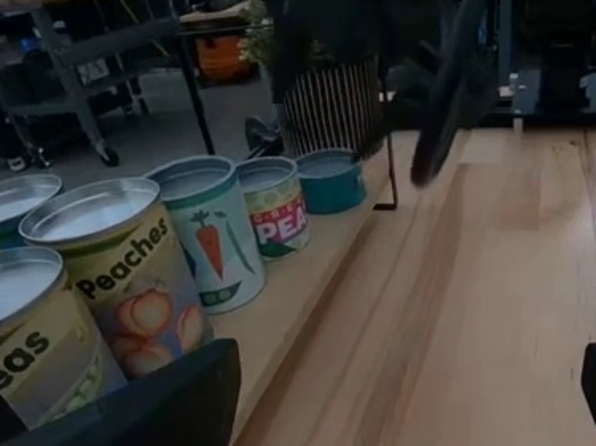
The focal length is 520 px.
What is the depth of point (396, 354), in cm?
35.2
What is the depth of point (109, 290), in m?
0.239
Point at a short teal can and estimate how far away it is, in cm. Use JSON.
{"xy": [329, 171], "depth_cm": 43.7}
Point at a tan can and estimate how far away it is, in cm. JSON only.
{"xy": [2, 300], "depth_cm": 19.5}
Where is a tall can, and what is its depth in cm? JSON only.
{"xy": [268, 174], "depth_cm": 38.5}
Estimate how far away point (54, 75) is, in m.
3.405
